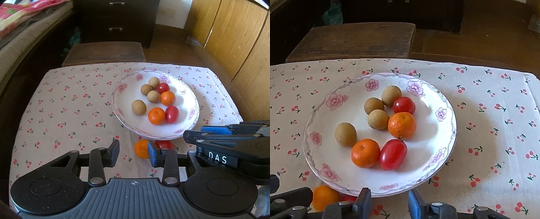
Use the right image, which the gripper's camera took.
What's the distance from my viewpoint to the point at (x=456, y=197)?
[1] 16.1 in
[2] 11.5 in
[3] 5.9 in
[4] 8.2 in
[4] 8.2 in
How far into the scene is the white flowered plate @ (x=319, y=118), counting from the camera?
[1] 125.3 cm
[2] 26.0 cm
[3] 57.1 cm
[2] 26.0 cm
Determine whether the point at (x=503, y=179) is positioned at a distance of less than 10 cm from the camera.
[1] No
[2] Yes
[1] No
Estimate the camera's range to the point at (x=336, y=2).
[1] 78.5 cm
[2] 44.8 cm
[1] 78.5 cm
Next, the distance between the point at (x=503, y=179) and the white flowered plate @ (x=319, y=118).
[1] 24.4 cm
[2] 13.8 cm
[1] 24.4 cm
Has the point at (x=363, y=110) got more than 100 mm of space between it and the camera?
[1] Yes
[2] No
[1] Yes
